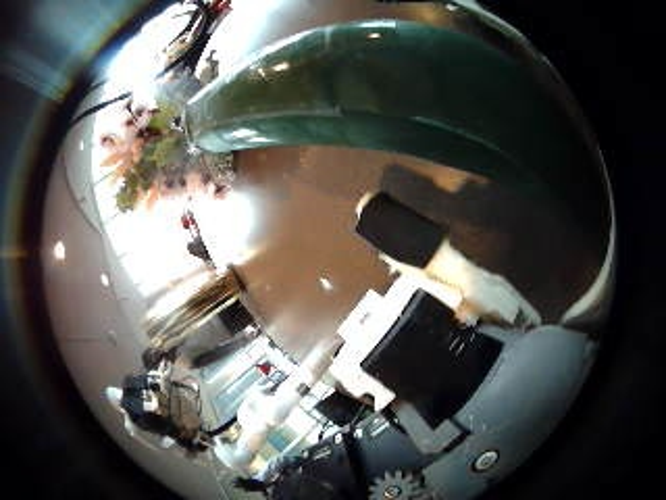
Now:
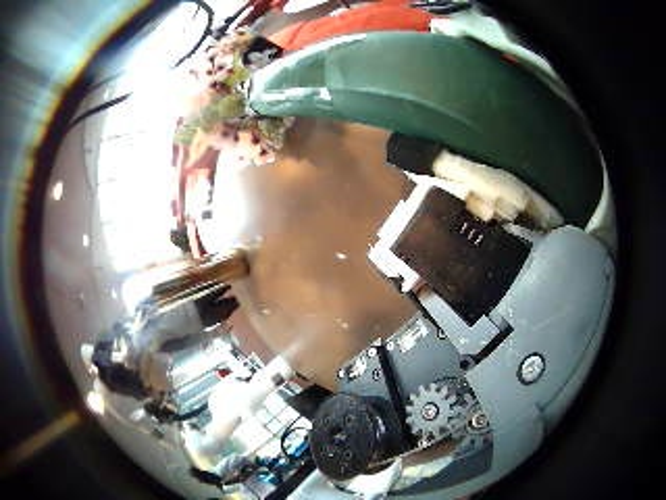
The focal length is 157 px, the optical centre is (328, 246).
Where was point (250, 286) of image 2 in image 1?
[252, 302]
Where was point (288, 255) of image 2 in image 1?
[266, 275]
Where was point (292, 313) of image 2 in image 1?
[295, 335]
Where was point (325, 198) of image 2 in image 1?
[275, 191]
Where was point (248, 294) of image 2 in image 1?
[254, 309]
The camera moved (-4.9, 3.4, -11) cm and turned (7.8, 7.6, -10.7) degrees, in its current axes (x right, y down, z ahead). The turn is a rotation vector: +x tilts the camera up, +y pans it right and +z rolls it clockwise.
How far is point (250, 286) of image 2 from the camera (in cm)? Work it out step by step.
Match in image 1: (252, 302)
Lens distortion: too large to triangulate
Estimated depth: about 45.6 cm
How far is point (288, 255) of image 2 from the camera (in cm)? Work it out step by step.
Match in image 1: (266, 275)
Lens distortion: small
With the camera's turn undone = (266, 275) rotated by (-7.8, -7.6, 10.7) degrees = (231, 285)
Parallax in x = 231 - 288 = -57 px
Pixels from centre = 231 - 328 = -97 px
Depth = (focal length * move right - pixels from centre * move ahead) / parallax = (157 * (-4.9) - (-97) * (-11)) / (-57) = (-769.3 - 1067) / (-57) = -1836.3 / (-57) = 32.2 cm
